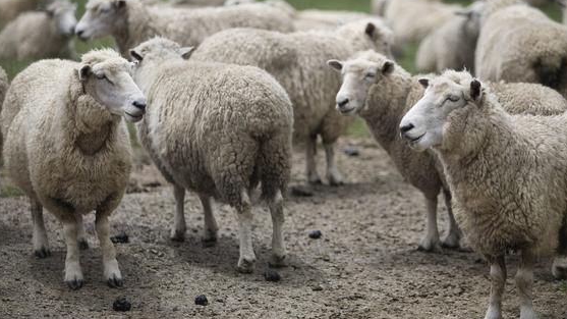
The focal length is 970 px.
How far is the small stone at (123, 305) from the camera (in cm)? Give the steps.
Opposite edges: (112, 304), (131, 304)
Real span ≈ 13.1 cm
Span in pixels = 131 - 112 = 19 px
Distance from the camera = focal length * real span / span in pixels = 970 * 13.1 / 19 = 668.8 cm
